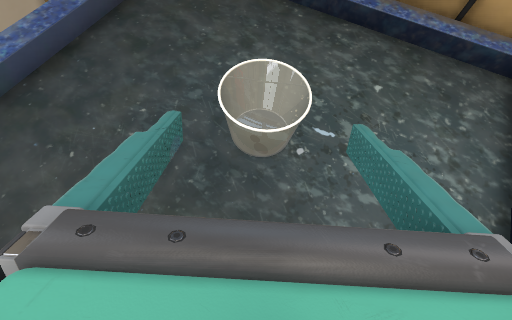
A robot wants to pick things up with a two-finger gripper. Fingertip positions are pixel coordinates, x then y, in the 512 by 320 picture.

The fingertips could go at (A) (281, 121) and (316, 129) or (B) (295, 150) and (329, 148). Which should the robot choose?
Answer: A

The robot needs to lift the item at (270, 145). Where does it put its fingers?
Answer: [[211, 102], [235, 105]]

